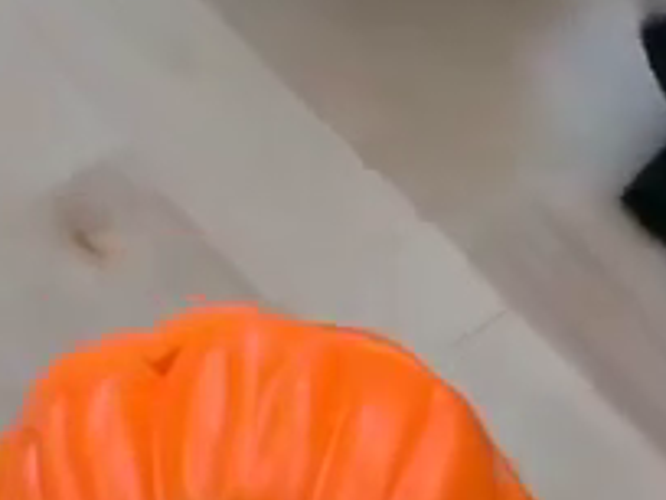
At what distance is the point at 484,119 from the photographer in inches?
11.60

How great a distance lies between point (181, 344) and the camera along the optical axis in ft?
0.272

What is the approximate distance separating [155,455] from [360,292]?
0.189 metres

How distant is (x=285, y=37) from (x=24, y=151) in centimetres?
8.0

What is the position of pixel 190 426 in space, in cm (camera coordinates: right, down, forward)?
(-1.0, 1.3, 7.5)

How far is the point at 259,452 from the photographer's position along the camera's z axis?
7.4cm

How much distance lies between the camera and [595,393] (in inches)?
9.92

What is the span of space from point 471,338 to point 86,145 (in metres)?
0.112

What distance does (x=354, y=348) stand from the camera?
84 mm

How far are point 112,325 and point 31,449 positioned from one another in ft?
0.582

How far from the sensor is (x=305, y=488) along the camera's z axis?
73mm

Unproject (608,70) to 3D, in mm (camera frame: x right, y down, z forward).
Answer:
(72, -47, 307)

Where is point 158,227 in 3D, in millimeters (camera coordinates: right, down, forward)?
(-45, -6, 269)

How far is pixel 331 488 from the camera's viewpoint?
0.073m

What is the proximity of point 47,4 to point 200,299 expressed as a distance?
110mm

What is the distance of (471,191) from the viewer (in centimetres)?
28.1

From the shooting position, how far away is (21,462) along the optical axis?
0.077 metres
